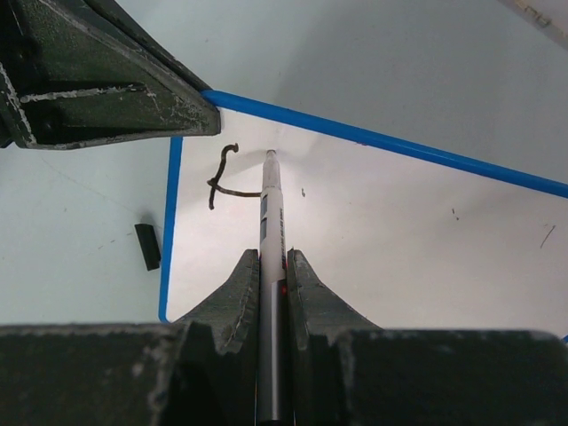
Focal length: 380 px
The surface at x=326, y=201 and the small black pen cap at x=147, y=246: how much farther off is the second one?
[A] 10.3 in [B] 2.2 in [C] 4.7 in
C
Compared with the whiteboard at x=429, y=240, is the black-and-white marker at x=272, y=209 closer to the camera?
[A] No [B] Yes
B
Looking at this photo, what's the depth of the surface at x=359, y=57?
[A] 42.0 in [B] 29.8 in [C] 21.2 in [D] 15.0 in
D
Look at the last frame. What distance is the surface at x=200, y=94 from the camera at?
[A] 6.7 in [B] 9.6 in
A
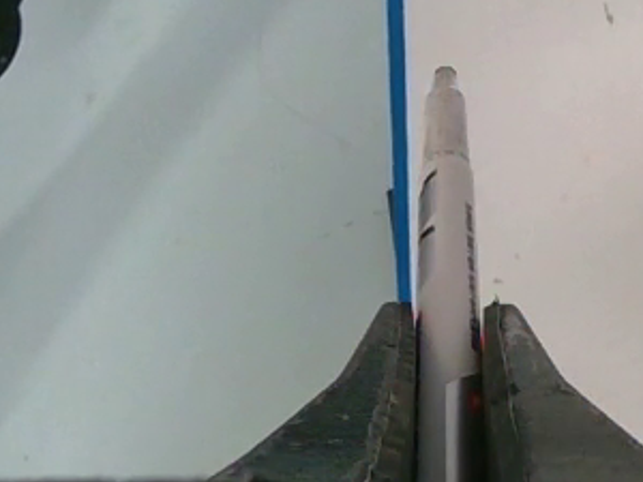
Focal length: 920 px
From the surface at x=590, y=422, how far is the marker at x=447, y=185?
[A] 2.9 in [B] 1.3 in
A
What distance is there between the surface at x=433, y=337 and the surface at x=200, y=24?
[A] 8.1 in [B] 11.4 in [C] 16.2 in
C
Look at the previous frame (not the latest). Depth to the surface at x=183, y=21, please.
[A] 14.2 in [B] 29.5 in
A
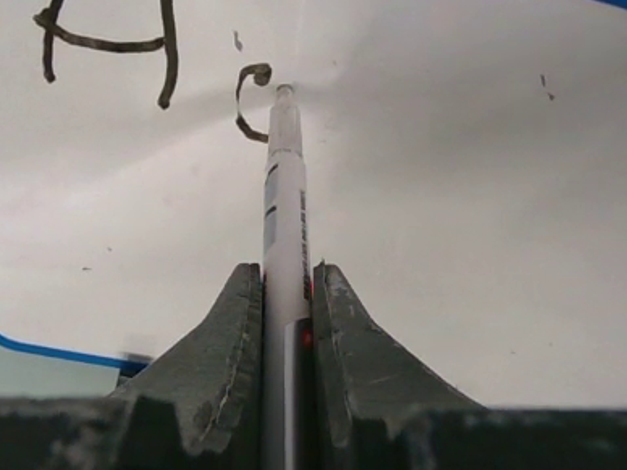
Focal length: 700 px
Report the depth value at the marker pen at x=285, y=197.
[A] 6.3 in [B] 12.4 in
A
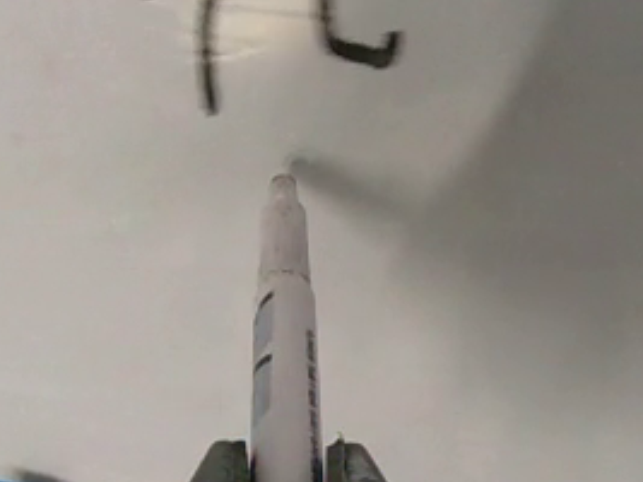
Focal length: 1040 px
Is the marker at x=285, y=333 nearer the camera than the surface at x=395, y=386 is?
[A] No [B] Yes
B
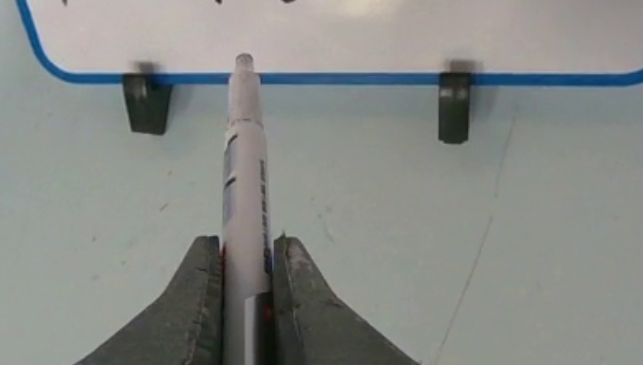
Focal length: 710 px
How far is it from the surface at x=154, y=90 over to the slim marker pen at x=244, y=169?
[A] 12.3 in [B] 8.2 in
B
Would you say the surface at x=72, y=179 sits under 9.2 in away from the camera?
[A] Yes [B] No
B
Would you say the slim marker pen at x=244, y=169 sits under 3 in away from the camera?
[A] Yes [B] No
B
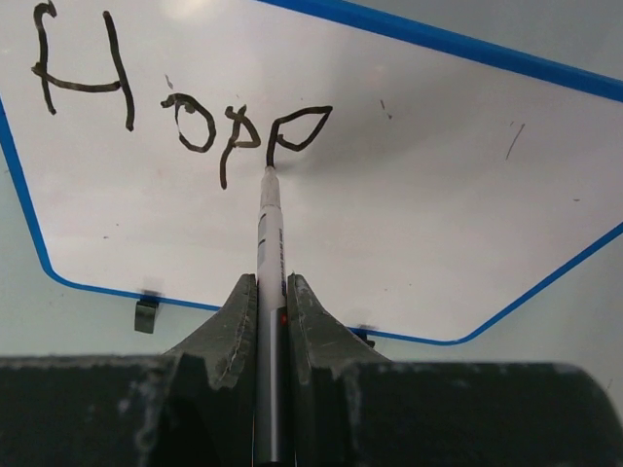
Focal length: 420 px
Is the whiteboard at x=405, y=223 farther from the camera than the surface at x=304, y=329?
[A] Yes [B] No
A
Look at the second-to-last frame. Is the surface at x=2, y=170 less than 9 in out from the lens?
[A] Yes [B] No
B
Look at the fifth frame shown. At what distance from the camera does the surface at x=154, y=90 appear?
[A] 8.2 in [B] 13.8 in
B
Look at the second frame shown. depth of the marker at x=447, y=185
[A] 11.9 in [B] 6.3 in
B
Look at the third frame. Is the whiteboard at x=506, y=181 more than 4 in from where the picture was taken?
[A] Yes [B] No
A
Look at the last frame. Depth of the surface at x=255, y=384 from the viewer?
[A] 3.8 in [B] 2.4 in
A
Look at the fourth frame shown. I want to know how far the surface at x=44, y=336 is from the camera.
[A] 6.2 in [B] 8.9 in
B
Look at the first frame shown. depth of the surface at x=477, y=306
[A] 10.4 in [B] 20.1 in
A
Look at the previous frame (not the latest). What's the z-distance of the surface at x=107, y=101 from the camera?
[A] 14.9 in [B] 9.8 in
A
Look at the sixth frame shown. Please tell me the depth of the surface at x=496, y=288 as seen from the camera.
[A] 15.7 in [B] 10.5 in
B
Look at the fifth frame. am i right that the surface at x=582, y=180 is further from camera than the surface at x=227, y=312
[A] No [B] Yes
B
